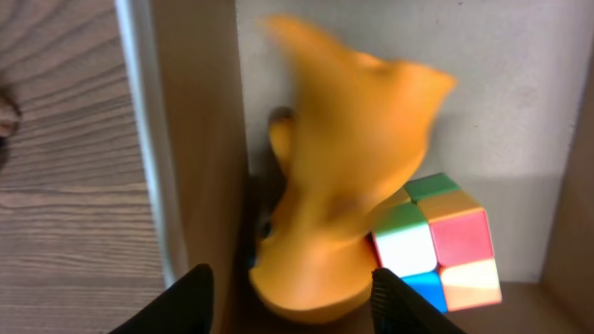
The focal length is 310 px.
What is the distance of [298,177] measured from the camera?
0.14 metres

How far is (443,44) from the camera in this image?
16.1 centimetres

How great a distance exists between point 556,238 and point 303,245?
155mm

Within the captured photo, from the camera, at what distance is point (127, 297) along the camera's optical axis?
23.4 cm

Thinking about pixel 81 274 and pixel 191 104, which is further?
pixel 81 274

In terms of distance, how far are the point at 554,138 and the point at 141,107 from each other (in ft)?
0.66

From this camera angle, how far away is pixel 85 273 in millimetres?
233

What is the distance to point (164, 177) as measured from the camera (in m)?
0.09

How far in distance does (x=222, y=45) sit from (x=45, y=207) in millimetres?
185

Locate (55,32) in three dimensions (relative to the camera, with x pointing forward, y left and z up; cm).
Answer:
(18.3, 14.3, 8.0)

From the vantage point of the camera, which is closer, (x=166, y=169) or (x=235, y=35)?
(x=166, y=169)

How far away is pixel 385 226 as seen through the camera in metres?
0.14

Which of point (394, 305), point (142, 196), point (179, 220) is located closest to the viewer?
point (394, 305)

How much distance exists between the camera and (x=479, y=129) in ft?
0.56

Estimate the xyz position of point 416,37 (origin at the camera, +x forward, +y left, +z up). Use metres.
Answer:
(0.161, -0.062, 0.067)

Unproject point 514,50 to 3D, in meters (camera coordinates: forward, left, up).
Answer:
(0.158, -0.111, 0.059)

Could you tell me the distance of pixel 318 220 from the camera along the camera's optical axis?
132 millimetres

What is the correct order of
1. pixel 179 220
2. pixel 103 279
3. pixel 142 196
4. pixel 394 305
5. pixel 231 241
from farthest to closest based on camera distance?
1. pixel 103 279
2. pixel 142 196
3. pixel 231 241
4. pixel 179 220
5. pixel 394 305

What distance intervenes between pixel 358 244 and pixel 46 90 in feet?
0.69

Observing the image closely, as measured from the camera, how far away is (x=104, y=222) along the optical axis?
0.22 meters

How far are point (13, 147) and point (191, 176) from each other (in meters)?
0.18

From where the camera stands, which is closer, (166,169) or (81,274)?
(166,169)

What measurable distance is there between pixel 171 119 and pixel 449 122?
144mm
